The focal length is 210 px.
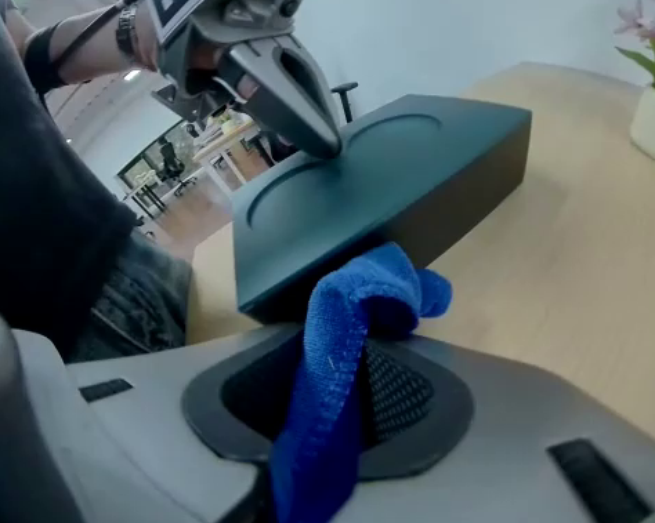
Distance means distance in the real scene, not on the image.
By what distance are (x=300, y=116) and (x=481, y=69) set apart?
34.08 inches

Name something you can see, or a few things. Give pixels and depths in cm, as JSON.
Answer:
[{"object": "cloth", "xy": [361, 298], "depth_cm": 9.3}]

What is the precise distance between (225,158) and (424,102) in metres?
2.386

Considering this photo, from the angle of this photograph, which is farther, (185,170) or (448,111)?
(185,170)

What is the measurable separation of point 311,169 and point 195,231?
103.39 inches

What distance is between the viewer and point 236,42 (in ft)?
0.254

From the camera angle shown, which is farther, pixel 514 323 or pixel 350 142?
pixel 350 142

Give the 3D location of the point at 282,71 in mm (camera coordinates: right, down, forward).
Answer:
(-33, -126, 102)

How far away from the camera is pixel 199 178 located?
144.84 inches

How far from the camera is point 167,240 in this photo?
2480 millimetres

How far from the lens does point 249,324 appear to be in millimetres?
178

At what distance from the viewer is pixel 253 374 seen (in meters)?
0.072

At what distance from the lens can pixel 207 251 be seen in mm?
280

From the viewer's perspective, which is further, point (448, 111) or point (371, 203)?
point (448, 111)

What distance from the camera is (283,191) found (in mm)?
150

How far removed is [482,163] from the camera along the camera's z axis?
0.313 ft

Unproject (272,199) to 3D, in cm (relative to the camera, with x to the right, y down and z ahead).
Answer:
(-4.2, -4.7, 15.0)

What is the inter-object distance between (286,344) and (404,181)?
102 mm
